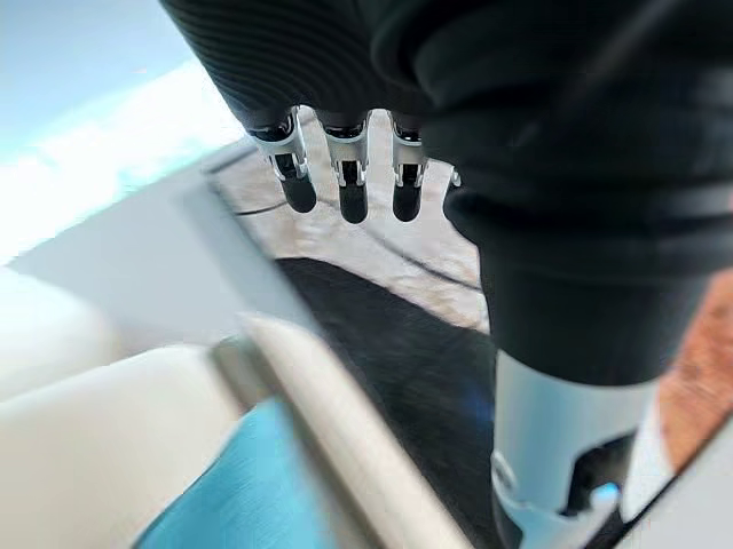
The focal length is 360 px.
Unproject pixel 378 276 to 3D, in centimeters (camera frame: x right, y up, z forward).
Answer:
(0.7, 3.1, 58.8)

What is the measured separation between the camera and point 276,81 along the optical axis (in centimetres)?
8.6

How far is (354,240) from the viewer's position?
60.4 centimetres

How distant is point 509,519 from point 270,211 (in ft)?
1.94

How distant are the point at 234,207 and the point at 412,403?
436mm

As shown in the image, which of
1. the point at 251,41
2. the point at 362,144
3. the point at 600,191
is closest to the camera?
the point at 600,191

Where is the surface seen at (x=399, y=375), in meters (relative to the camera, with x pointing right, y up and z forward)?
(0.037, -0.122, 0.538)

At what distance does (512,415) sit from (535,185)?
0.191 ft

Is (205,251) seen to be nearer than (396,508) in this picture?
No

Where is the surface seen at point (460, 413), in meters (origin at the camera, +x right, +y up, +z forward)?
(0.124, -0.171, 0.516)

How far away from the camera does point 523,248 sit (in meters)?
0.06

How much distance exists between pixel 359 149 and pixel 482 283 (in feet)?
0.40

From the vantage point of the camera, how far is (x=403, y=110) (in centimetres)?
9.4

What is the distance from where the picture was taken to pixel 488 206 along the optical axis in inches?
2.50

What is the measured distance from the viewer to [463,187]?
6.8 centimetres

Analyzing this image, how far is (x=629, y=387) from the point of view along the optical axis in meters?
0.07

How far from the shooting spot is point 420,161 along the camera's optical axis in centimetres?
16.8

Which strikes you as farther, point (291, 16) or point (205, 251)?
point (205, 251)

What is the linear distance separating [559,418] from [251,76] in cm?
10.9

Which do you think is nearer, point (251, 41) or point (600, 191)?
point (600, 191)

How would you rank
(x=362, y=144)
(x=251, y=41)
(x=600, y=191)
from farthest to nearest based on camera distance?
1. (x=362, y=144)
2. (x=251, y=41)
3. (x=600, y=191)

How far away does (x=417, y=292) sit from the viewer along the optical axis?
0.58 meters

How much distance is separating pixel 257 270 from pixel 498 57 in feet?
1.90
